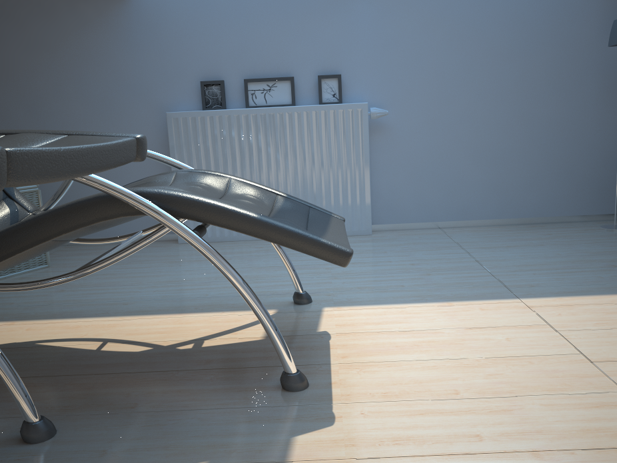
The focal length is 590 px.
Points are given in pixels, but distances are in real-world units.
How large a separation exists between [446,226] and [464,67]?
979 mm

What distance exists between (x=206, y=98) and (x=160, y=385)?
2.30 meters

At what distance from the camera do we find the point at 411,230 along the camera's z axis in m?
3.71

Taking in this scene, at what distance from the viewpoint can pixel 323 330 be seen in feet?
6.59

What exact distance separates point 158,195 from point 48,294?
1.41 meters

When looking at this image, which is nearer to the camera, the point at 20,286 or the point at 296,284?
the point at 20,286

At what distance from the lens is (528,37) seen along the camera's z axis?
3526 mm

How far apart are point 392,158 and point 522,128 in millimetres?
816

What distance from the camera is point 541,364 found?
1651mm

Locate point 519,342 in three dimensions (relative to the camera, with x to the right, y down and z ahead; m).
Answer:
(0.65, 0.34, 1.81)

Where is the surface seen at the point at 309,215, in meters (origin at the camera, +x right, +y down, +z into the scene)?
(0.00, -0.06, 2.04)

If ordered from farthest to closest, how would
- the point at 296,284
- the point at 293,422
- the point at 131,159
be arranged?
the point at 296,284
the point at 293,422
the point at 131,159

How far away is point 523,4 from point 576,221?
1370 mm

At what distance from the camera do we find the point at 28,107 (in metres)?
3.66

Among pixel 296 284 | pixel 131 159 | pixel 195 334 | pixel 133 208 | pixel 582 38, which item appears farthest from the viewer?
pixel 582 38

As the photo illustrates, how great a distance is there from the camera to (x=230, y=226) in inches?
61.7

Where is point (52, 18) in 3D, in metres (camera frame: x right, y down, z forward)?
(-1.53, -1.27, 3.56)

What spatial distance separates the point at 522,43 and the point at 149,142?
2.35 metres

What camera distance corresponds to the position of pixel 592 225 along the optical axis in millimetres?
3579

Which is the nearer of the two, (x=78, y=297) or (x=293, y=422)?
(x=293, y=422)

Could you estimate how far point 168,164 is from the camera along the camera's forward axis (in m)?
2.24

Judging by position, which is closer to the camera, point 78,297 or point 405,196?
point 78,297

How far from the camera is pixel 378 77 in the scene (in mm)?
3585
